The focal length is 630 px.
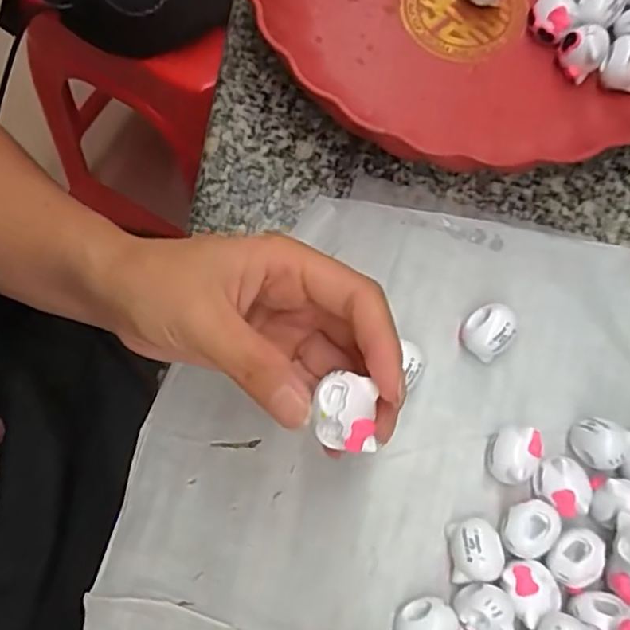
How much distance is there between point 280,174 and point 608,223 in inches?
6.67

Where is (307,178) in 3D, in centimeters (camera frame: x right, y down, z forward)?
(-0.5, -7.1, 33.7)

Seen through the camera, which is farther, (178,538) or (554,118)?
(554,118)

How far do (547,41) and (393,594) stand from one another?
300mm

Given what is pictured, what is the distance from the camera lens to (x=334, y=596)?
0.887ft

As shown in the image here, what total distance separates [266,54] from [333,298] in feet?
0.654

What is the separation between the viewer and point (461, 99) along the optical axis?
1.165ft

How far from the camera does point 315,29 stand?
1.193ft

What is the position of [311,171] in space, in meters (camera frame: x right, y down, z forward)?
(-0.003, -0.075, 0.339)

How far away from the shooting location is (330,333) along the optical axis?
9.60 inches

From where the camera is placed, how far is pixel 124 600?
0.846ft

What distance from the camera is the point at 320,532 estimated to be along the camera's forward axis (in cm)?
27.9

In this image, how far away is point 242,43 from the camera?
0.362 meters

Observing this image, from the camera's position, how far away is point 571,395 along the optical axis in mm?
306

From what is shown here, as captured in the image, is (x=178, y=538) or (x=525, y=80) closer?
(x=178, y=538)

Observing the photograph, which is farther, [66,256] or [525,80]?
[525,80]

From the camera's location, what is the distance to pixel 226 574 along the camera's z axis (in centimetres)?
26.9

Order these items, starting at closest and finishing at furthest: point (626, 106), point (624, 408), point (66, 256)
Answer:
1. point (66, 256)
2. point (624, 408)
3. point (626, 106)

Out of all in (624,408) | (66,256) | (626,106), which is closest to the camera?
(66,256)

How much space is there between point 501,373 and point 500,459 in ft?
0.150

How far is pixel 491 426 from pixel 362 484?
0.219 feet

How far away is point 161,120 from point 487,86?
482mm

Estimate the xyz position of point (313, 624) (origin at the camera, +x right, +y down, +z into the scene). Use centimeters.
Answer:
(-0.1, 13.3, 26.5)
